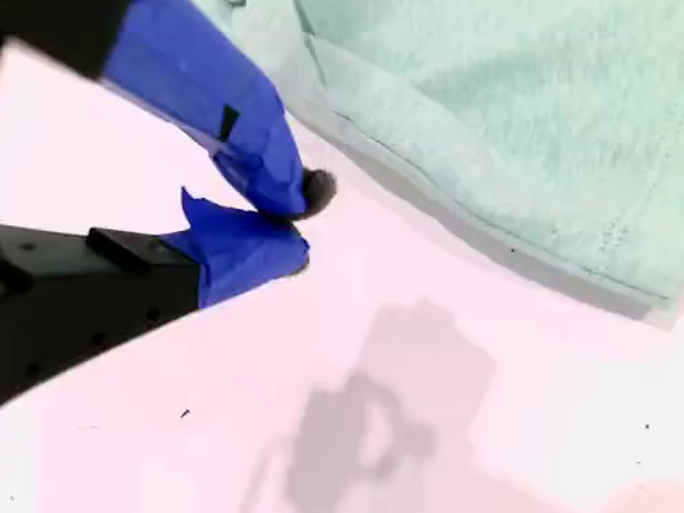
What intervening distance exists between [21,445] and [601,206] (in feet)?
0.885

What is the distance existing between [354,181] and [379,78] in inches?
1.39

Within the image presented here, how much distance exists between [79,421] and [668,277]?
235 millimetres

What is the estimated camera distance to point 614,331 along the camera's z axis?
152mm

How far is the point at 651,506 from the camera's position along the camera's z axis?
143 millimetres

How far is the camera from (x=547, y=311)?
0.161 m

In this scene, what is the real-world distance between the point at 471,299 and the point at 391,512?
0.247ft

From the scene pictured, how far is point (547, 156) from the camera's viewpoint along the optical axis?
15.9 cm

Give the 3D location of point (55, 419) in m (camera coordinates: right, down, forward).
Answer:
(-0.133, 0.076, 0.245)

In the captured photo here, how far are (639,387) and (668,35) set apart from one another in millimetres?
94

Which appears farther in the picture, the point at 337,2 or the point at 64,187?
the point at 64,187

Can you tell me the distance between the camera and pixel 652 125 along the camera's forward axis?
0.489 ft

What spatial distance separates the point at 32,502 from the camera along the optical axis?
24.6 centimetres

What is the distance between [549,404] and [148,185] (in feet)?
0.562

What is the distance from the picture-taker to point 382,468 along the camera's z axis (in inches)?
7.05

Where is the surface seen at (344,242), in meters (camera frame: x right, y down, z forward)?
(0.001, -0.005, 0.191)

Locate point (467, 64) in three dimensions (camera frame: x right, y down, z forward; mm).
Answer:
(37, -57, 165)

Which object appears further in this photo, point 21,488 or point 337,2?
point 21,488

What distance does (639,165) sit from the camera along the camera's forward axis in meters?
0.150

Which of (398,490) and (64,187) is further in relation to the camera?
(64,187)

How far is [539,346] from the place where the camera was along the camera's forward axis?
161mm
